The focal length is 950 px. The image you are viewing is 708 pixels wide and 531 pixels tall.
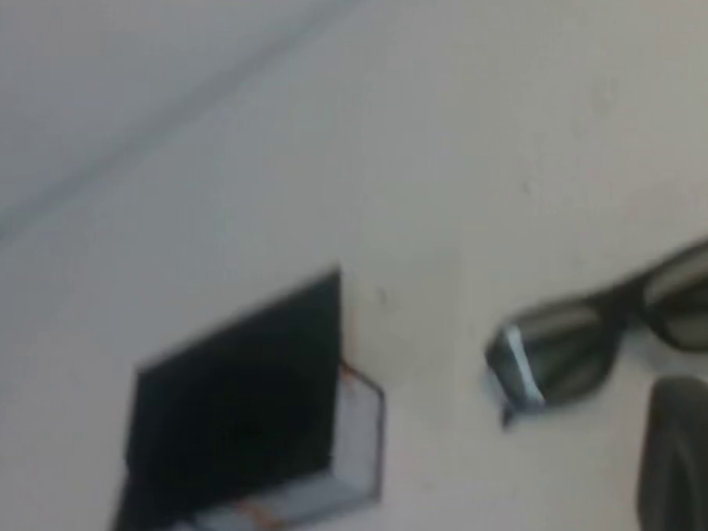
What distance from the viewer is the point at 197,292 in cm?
68.1

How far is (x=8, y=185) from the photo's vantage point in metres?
0.910

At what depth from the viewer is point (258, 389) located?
1.632 ft

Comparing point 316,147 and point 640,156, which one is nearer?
point 640,156

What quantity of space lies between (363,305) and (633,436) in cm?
20.6

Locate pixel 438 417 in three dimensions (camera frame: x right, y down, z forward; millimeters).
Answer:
(41, 74, 458)

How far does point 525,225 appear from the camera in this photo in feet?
1.625

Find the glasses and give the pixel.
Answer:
[660, 308]

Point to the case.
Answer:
[238, 419]

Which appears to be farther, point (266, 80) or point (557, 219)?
point (266, 80)

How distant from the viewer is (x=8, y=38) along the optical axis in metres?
0.777

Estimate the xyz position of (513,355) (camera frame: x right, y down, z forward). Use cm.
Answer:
(7.3, 4.1, 43.0)

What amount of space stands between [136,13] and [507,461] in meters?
0.513

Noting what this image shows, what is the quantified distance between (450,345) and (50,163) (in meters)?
0.546

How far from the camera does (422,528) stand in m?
0.425

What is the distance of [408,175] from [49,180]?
44.9 centimetres

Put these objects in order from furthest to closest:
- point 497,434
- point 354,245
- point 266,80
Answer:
point 266,80
point 354,245
point 497,434

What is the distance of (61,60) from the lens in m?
0.799

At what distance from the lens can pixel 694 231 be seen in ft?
1.377
